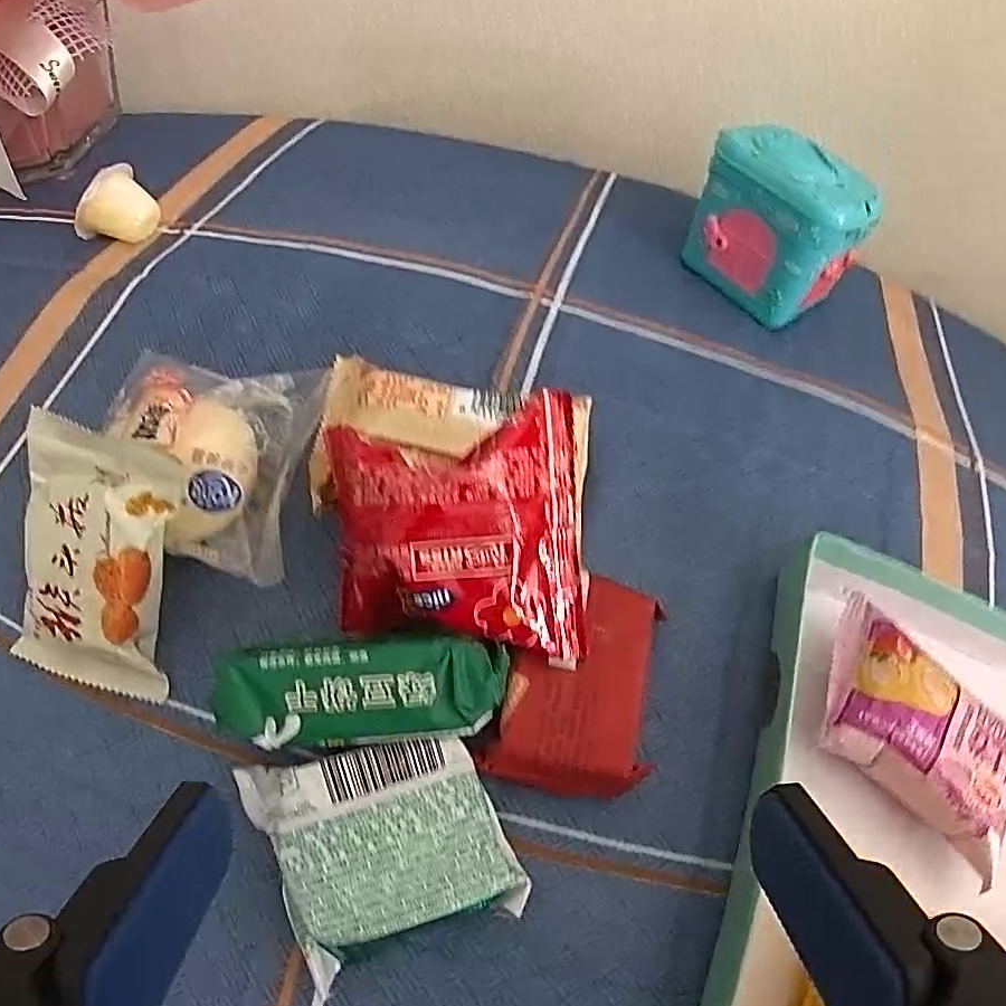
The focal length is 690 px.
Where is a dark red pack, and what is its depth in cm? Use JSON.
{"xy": [579, 705], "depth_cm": 19.5}
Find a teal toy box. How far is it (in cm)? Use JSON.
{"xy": [780, 225], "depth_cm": 26.7}
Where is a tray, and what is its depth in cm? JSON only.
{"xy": [780, 728], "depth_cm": 19.6}
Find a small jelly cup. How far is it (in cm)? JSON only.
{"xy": [115, 208], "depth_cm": 27.8}
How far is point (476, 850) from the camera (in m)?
0.173
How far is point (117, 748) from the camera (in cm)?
19.4
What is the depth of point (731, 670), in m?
0.229
